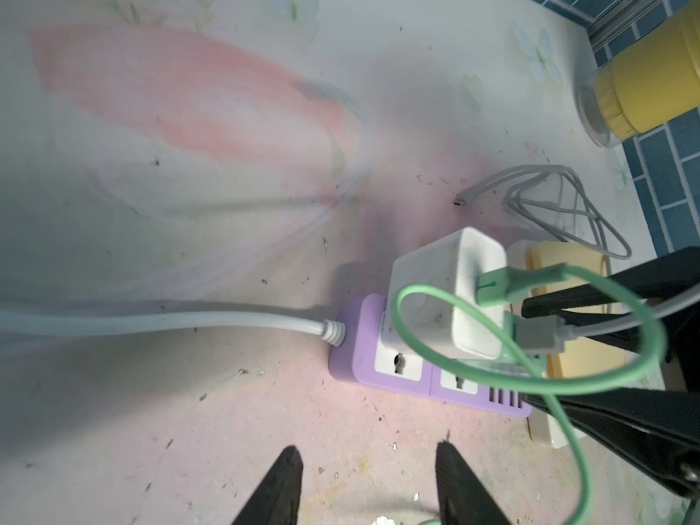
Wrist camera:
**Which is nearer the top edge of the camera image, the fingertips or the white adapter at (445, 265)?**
the white adapter at (445, 265)

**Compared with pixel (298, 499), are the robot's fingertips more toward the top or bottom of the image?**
top

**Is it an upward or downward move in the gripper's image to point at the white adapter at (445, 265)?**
up

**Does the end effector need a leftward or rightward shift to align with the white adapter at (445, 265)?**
right

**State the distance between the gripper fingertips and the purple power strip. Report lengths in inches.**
3.2 inches

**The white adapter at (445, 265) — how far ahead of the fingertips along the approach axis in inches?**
2.4 inches

